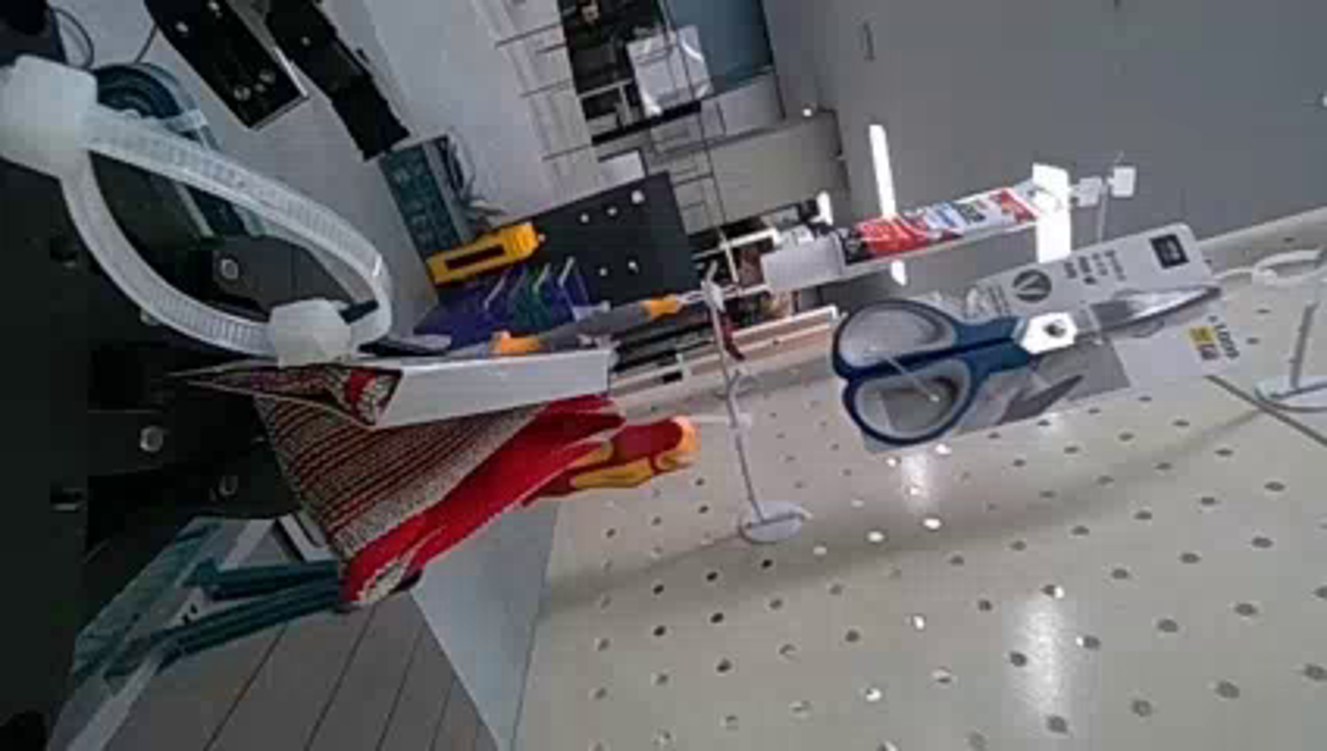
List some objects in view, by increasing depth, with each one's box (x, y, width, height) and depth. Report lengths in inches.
blue-handled scissors: [833, 288, 388, 159], 12.4 in
red white glue tube: [839, 181, 222, 85], 18.3 in
yellow plastic tool: [426, 222, 115, 63], 116.6 in

